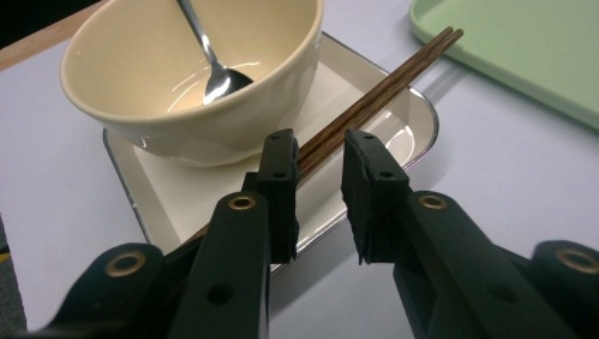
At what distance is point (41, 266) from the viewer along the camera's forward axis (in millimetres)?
161

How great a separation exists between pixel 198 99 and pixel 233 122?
92 millimetres

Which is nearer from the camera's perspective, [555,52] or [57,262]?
[57,262]

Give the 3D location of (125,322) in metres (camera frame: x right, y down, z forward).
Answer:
(-0.027, 0.024, 0.047)

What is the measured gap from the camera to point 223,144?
13.0 cm

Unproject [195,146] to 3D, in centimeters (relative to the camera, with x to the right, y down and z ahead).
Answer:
(-4.3, -1.0, 12.7)

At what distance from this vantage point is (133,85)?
0.175 m

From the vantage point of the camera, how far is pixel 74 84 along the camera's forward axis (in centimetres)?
13.4

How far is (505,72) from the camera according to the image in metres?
0.172

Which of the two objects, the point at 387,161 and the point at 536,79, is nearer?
the point at 387,161

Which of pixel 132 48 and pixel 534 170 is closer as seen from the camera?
pixel 534 170

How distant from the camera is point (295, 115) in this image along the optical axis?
6.10 inches

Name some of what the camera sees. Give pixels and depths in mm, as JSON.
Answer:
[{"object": "metal spoon", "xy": [212, 67], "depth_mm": 177}, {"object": "brown chopsticks", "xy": [375, 99], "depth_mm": 158}]

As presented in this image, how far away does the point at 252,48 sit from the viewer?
0.199 metres

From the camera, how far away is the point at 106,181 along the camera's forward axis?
0.186 m

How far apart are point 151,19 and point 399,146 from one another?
0.520 ft

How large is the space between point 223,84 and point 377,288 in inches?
5.23

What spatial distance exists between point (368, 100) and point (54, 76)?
263mm
